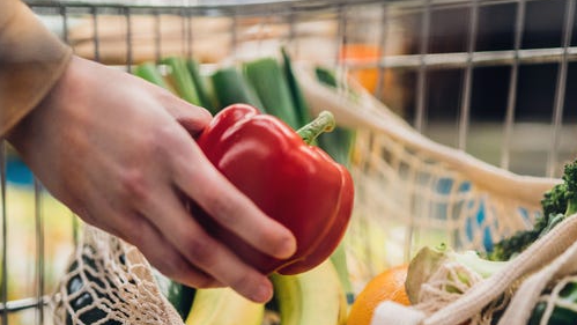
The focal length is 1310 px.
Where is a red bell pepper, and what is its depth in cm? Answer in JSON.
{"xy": [281, 183], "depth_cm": 60.8}
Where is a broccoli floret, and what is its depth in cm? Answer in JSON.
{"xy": [576, 198], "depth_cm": 66.6}
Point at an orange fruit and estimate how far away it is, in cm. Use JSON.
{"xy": [370, 304], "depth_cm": 69.2}
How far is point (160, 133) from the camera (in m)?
0.557
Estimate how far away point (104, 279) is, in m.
0.701
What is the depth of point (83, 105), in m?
0.574
